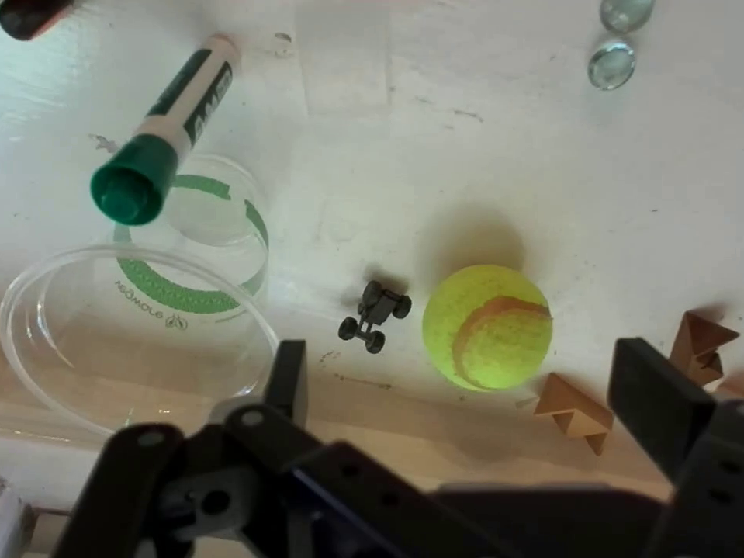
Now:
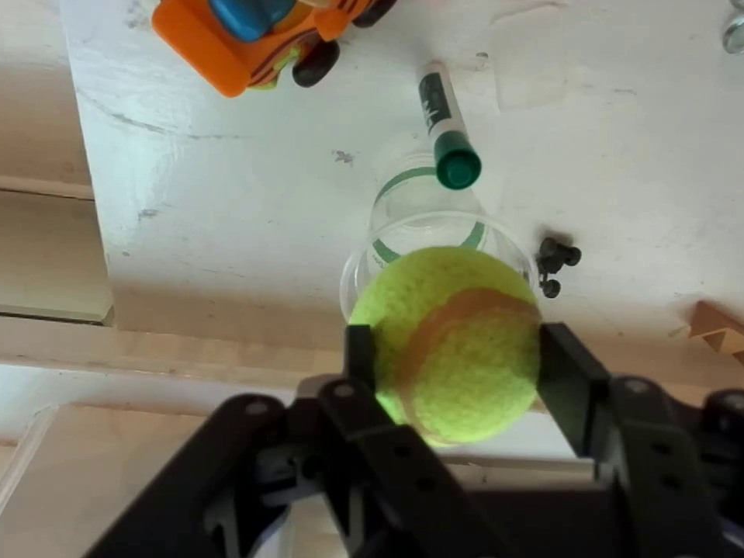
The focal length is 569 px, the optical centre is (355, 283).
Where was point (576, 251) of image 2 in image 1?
[406, 301]
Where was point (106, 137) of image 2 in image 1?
out of view
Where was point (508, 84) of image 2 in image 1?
[319, 81]
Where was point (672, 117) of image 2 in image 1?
[525, 156]
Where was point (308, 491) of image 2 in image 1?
on the gripper
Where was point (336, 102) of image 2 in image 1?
[88, 68]
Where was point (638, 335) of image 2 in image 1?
[482, 402]
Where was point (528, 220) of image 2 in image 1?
[352, 256]
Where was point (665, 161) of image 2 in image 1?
[515, 208]
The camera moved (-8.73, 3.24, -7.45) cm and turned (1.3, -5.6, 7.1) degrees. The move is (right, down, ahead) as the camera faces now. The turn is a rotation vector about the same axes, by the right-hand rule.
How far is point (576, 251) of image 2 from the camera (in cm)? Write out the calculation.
In image 1: (406, 301)
Lens distortion: small
Without the rotation = (406, 301) rotated by (-1.3, 5.6, -7.1) degrees = (465, 304)
Parallax in x = 465 - 576 = -111 px
Pixels from centre = 465 - 355 = 110 px
Depth = (focal length × move right - pixels from centre × move ahead) / parallax = (569 × (-8.73) - 110 × (-7.45)) / (-111) = (-4967.37 - (-819.5)) / (-111) = -4147.87 / (-111) = 37.4 cm
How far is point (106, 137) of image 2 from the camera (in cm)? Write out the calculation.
In image 1: out of view, so can't triangulate
Estimated depth ≈ 34.1 cm
